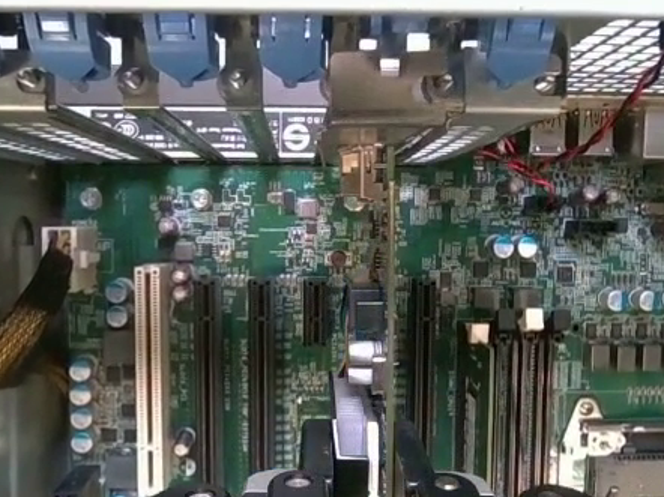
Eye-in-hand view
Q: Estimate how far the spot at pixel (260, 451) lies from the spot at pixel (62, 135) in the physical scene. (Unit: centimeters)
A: 13.9
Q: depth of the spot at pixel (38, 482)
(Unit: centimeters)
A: 21.0
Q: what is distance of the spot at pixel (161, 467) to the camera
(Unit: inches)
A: 8.4
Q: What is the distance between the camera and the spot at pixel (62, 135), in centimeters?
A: 15.0
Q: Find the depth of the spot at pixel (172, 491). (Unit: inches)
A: 4.0
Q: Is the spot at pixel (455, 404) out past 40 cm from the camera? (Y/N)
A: N
